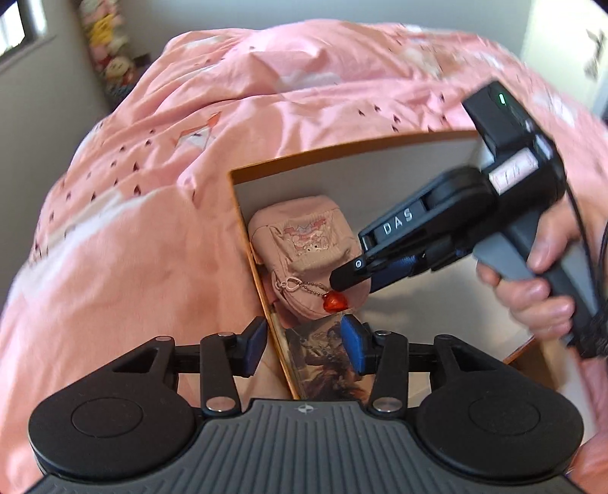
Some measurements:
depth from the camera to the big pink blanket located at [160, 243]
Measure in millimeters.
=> 232 millimeters.
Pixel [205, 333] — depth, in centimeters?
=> 21.0 centimeters.
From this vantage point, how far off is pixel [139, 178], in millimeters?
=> 319 millimeters.
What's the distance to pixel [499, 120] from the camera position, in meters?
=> 0.122 meters.
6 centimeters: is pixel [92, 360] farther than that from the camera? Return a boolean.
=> True
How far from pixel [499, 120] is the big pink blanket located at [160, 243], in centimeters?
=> 27.4 centimeters.
